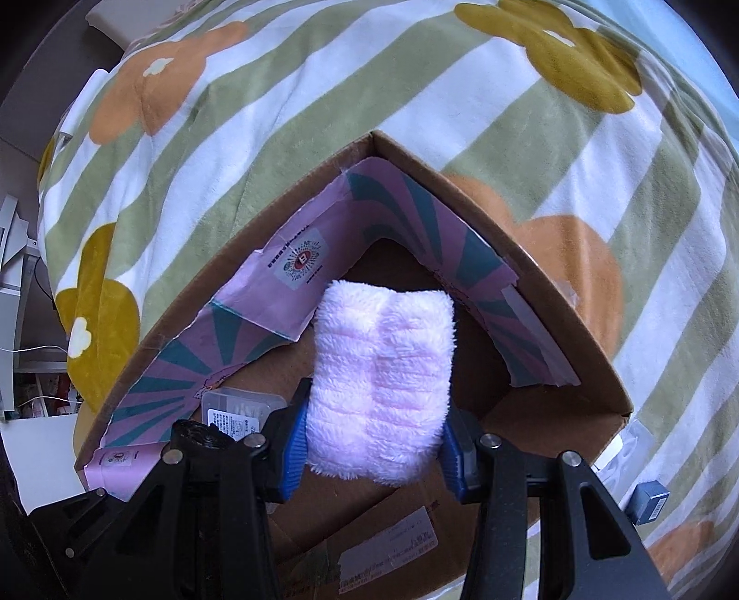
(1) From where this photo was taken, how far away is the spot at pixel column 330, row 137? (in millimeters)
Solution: 199 mm
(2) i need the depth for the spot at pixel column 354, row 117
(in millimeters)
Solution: 197 mm
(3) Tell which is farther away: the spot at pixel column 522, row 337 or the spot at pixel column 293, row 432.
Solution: the spot at pixel column 522, row 337
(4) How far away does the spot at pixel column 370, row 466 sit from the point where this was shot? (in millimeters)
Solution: 90 mm
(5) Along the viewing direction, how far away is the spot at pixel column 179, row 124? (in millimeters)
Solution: 211 mm
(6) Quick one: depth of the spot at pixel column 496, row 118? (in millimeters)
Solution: 175 mm
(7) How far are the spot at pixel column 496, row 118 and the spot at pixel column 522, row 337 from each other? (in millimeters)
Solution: 184 mm
